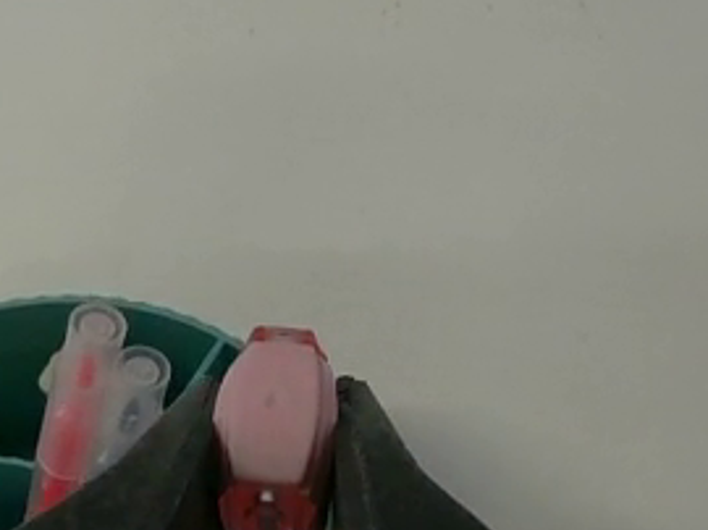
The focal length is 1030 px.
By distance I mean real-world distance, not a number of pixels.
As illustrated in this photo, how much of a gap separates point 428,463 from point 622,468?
0.06 m

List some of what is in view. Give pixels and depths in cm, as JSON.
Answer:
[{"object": "short pink-and-red stub", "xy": [276, 436], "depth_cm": 12.1}]

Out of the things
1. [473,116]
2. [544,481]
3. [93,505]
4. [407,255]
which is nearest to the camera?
[93,505]

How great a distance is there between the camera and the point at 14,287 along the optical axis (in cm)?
33.0

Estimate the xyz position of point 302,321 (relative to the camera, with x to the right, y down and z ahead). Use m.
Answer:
(-0.016, 0.018, 0.320)

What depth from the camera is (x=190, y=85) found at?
1.192 feet

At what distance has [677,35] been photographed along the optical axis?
14.22 inches

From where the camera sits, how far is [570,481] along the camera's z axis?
29.3 cm

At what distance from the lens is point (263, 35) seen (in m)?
0.37

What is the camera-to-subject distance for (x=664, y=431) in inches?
11.74

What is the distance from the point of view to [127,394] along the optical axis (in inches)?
6.15

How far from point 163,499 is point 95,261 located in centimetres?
24.6

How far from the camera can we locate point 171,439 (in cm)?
11.5

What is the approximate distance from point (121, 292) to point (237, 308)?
0.125 ft

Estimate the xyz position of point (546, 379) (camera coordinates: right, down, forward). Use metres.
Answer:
(0.057, 0.034, 0.307)

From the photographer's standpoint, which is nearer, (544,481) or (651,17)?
(544,481)

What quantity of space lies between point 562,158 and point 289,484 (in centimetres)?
24.2

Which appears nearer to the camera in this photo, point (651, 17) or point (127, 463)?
point (127, 463)
